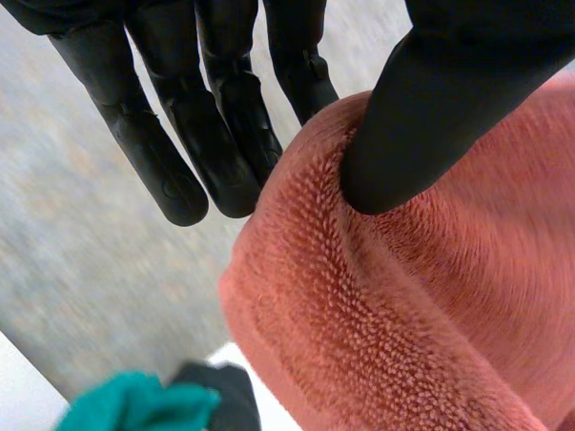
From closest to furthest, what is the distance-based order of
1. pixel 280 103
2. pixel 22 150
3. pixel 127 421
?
pixel 127 421 < pixel 22 150 < pixel 280 103

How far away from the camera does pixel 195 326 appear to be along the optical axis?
0.710 meters

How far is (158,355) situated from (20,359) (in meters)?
0.223

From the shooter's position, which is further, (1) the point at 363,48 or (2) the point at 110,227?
(1) the point at 363,48

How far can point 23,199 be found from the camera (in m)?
0.598

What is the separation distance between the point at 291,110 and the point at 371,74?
0.607 feet

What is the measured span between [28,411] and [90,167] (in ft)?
1.299

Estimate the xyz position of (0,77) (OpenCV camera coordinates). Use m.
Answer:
(-0.445, -0.214, 0.571)

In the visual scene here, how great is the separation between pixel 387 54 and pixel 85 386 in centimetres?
86.0

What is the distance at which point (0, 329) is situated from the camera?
609 millimetres

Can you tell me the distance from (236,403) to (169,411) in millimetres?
90

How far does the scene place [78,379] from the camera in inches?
25.91

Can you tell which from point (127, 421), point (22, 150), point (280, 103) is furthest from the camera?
point (280, 103)

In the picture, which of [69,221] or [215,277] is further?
[215,277]

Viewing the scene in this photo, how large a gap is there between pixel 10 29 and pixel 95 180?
0.257 m

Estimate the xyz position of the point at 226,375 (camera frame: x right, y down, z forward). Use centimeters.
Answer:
(-9.2, 24.1, 55.8)

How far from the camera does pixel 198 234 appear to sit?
691 mm

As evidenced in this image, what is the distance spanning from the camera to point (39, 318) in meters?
0.626

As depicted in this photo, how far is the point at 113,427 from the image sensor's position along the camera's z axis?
0.415 meters

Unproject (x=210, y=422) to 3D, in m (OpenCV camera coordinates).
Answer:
(-0.100, 0.269, 0.477)

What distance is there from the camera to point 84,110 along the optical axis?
0.610m

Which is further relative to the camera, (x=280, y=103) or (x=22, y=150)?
(x=280, y=103)

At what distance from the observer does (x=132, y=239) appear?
0.656 meters
